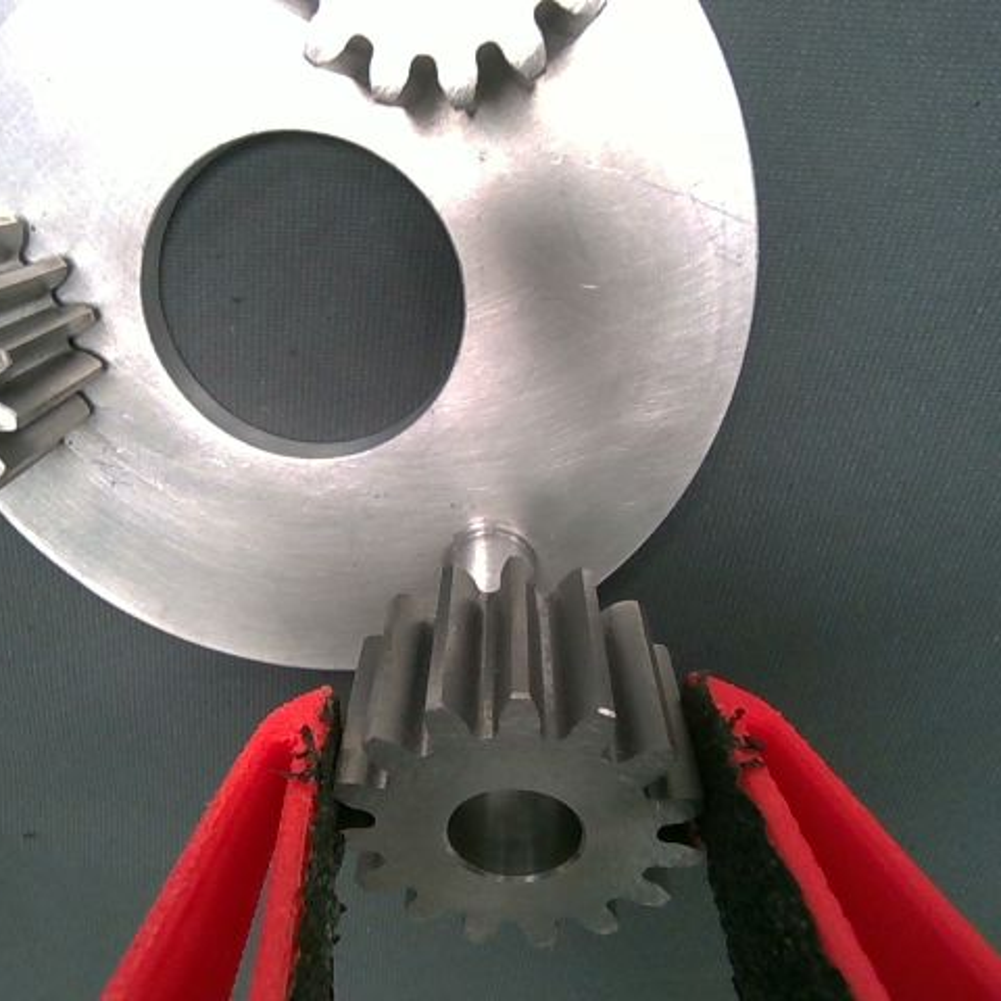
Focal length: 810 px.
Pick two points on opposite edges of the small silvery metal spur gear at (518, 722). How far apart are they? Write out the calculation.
True span ≈ 5.7 cm
Edge pixels: (518, 534), (518, 926)
Apparent span = 926 - 534 = 392 px
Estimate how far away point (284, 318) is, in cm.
12.4
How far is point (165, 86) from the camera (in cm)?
10.6
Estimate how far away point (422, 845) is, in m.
0.090
